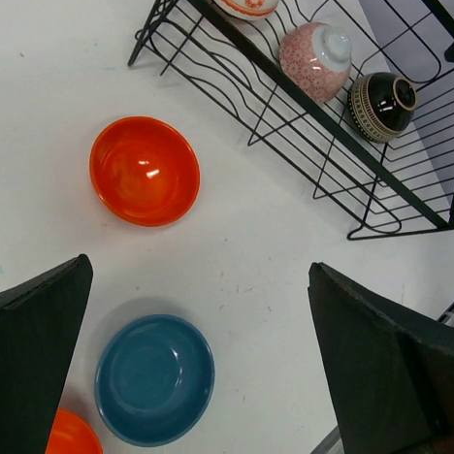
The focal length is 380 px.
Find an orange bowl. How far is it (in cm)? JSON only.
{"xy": [145, 173], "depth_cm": 39.9}
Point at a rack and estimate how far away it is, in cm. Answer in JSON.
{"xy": [238, 73], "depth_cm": 51.2}
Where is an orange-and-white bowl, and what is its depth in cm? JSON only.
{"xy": [244, 3], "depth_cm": 47.9}
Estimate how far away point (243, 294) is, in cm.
45.8
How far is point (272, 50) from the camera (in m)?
0.546
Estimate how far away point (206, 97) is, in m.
0.484
